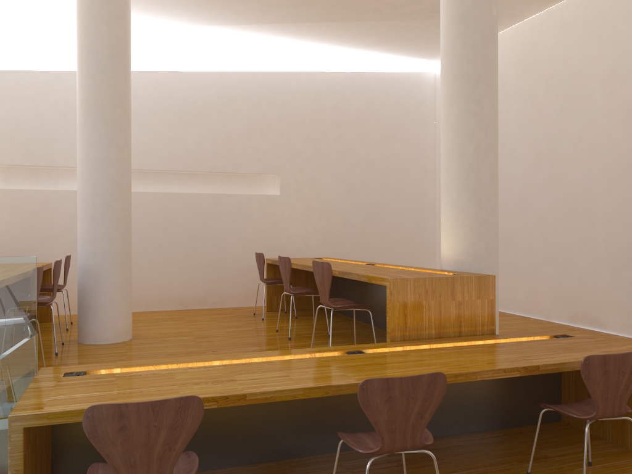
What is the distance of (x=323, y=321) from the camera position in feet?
18.1

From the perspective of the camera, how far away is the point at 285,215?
6.88 meters

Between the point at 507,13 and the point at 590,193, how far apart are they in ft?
6.89

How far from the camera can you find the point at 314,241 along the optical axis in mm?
7000

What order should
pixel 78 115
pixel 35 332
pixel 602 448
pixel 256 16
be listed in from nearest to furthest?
pixel 35 332
pixel 602 448
pixel 78 115
pixel 256 16

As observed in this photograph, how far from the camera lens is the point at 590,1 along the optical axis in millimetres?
5029

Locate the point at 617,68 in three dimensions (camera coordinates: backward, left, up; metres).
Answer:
(-4.75, -2.62, 1.46)

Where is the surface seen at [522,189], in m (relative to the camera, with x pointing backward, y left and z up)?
(-5.91, -2.23, 0.52)

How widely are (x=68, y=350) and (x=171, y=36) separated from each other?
3.99 metres

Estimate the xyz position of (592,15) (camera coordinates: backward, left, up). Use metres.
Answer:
(-5.01, -2.53, 2.03)

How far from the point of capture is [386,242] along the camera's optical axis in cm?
733

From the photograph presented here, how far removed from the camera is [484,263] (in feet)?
13.2

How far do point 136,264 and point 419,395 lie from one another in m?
4.84

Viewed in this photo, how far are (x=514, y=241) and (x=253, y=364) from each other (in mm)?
4190

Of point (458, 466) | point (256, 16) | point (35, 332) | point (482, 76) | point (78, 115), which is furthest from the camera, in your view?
point (256, 16)

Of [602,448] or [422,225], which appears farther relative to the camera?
[422,225]

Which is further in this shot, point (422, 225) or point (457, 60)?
point (422, 225)

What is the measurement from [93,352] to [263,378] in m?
2.18

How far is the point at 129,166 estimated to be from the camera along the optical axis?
15.1ft

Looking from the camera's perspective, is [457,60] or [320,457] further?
[457,60]

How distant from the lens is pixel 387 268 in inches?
171

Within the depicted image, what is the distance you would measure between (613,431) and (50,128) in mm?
5927

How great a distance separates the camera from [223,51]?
6744 mm
